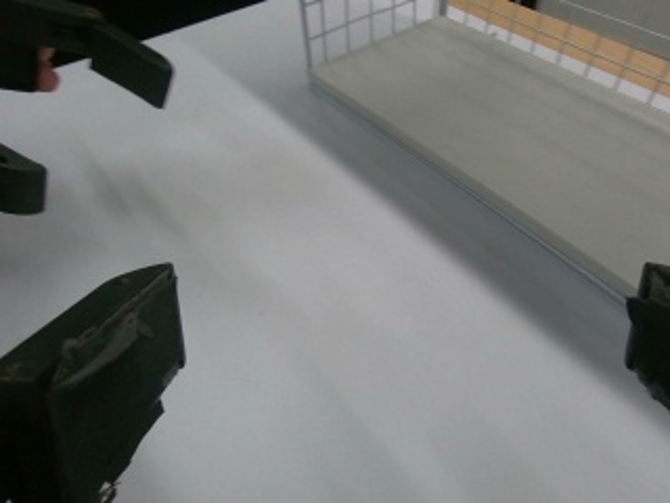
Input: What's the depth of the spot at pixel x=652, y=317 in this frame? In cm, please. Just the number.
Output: 7.6
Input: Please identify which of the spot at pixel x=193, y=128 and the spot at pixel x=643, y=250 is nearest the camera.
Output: spot at pixel x=643, y=250
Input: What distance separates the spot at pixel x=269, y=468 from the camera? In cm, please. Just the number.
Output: 19.3
